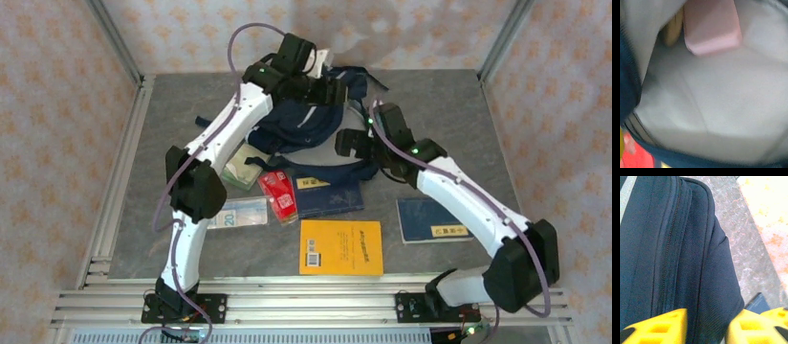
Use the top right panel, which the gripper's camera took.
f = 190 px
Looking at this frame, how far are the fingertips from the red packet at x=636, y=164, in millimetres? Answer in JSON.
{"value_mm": 291}
